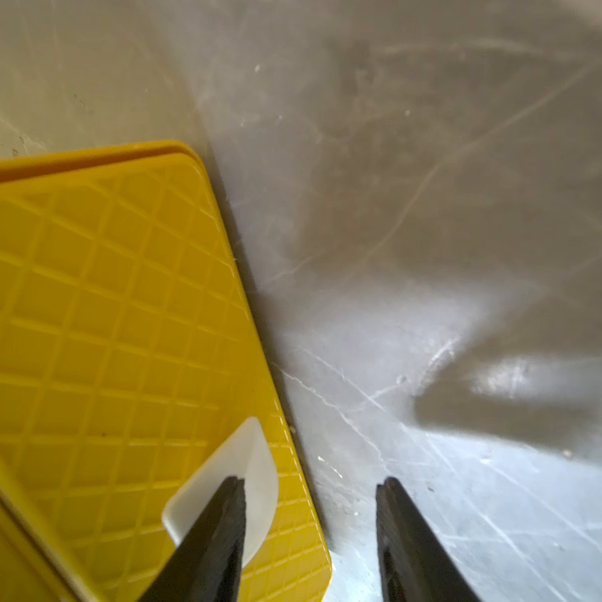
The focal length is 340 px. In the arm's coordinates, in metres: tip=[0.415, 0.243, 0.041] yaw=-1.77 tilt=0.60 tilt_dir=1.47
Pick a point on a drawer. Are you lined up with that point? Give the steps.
Drawer: at (73, 312)
Spot straight below the gripper: (353, 421)
Error right in the image ≈ -0.045 m
Error up in the image ≈ 0.052 m
Image right, in the arm's axes = (cos(yaw), sin(yaw)) = (cos(-1.77), sin(-1.77)) = (-0.198, -0.980)
Image up, in the arm's axes = (-sin(yaw), cos(yaw)) = (0.980, -0.198)
Move = error right * image right + error up * image up = -0.045 * (-0.198, -0.980) + 0.052 * (0.980, -0.198) = (0.060, 0.034) m
Target = tip + move = (0.415, 0.243) + (0.060, 0.034) = (0.475, 0.277) m
Distance to move = sqrt(0.060^2 + 0.034^2) = 0.069 m
Lined up (within 0.02 m)? 0.069 >= 0.02, so no
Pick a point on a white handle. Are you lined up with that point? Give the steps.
White handle: at (256, 448)
Spot straight below the gripper: (353, 421)
Error right in the image ≈ -0.021 m
Error up in the image ≈ -0.001 m
Image right, in the arm's axes = (cos(yaw), sin(yaw)) = (cos(-1.77), sin(-1.77)) = (-0.198, -0.980)
Image up, in the arm's axes = (-sin(yaw), cos(yaw)) = (0.980, -0.198)
Move = error right * image right + error up * image up = -0.021 * (-0.198, -0.980) + (-0.001) * (0.980, -0.198) = (0.003, 0.021) m
Target = tip + move = (0.415, 0.243) + (0.003, 0.021) = (0.418, 0.264) m
Distance to move = sqrt(0.003^2 + 0.021^2) = 0.021 m
Lined up (within 0.02 m)? 0.021 >= 0.02, so no
